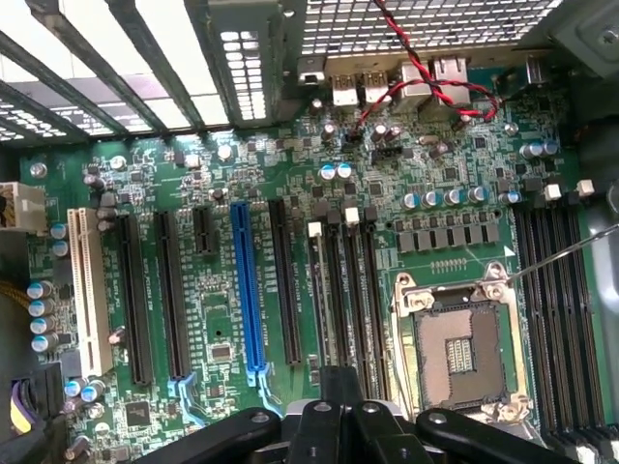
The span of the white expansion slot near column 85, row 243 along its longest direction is 8.6 centimetres.
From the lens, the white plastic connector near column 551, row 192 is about 21.0 centimetres away.
